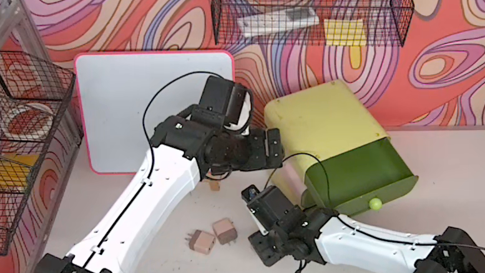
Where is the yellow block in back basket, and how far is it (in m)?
(355, 29), 0.919 m
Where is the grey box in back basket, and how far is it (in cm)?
(291, 17), 89.9 cm
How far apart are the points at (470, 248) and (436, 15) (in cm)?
64.7
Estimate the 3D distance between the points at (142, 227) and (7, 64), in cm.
66.5
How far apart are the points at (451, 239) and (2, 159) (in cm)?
65.8
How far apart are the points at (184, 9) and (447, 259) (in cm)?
75.4
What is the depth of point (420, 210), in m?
1.07
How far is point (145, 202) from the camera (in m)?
0.52
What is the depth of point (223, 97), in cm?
63.2
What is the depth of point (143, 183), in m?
0.54
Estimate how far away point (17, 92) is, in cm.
99.9
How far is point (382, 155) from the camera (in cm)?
94.5
